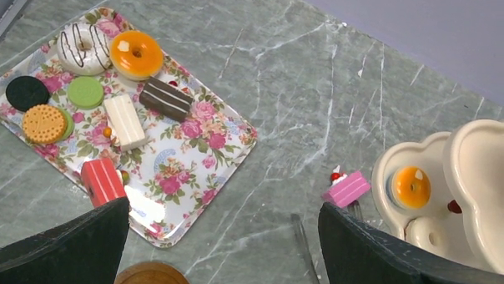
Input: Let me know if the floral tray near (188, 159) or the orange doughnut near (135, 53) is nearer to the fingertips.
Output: The floral tray.
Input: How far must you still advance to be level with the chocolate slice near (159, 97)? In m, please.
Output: 0.265 m.
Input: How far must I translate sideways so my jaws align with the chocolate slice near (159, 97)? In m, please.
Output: Left: 0.098 m.
